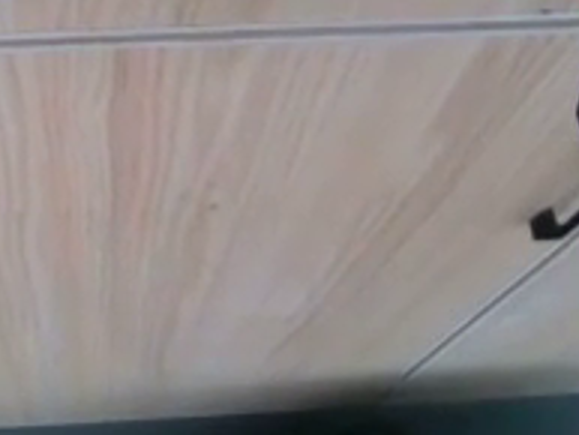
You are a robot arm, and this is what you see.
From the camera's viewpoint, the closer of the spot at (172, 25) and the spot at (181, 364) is the spot at (172, 25).
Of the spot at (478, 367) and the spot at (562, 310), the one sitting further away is the spot at (478, 367).
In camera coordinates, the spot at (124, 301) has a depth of 61.8 centimetres.
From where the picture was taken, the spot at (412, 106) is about 42.8 centimetres away.
